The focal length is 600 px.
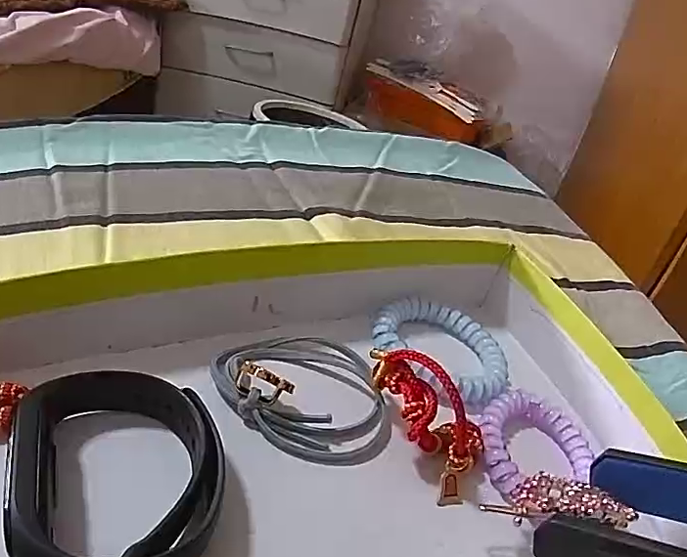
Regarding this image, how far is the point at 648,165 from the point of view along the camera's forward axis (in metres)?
1.050

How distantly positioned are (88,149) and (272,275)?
0.516 feet

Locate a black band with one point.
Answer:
[115, 478]

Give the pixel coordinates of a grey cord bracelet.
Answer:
(301, 400)

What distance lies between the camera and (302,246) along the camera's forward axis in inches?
8.03

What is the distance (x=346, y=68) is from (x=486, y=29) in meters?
0.508

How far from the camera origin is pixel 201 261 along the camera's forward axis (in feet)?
0.604

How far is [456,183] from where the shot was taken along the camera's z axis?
388 millimetres

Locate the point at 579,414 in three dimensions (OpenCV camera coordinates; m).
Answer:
(0.099, 0.049, 0.232)

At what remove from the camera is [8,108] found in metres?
0.822

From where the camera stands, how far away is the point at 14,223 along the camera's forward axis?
0.227m

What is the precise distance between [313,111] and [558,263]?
0.944 m

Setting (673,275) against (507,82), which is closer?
(673,275)

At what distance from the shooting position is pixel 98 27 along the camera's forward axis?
93.9cm

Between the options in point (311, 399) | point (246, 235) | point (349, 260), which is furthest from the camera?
point (246, 235)

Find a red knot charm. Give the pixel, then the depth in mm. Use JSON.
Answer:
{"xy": [429, 400], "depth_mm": 174}

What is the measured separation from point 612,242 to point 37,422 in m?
1.189

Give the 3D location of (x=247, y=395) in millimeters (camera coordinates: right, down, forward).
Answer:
(-28, 34, 172)

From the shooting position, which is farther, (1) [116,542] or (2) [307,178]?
(2) [307,178]

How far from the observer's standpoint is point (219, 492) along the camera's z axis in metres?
0.130
